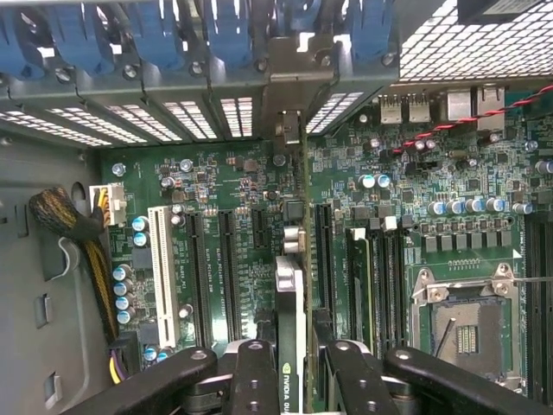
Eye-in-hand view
How much distance separates the camera from the spot at pixel 350,160? Give it in inches. Reply in plain English.
Close to 8.7 inches.

How much distance separates the camera from the spot at pixel 65,62? Give it in inches. Reply in plain English.
Close to 4.0 inches.

How much distance separates the camera from the spot at pixel 318,55? Give it in inches. Reply in plain English.
Close to 4.2 inches.

How much distance separates the camera from the spot at pixel 93,243? Give it in inches. Reply in plain English.
Close to 7.5 inches.

How much distance separates the camera from the spot at pixel 397,260? Give it in inches. Reply in plain English.
Close to 8.8 inches.

How much distance separates the camera from the spot at pixel 20,50? Give it in inches. Reply in plain English.
Close to 3.6 inches.

